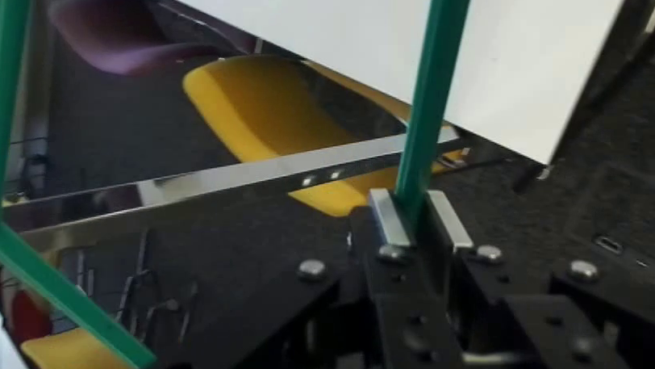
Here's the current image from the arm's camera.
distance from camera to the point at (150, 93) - 8.2 feet
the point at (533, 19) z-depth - 2.1 feet
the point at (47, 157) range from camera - 11.0 feet
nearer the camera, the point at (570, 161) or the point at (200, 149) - the point at (570, 161)
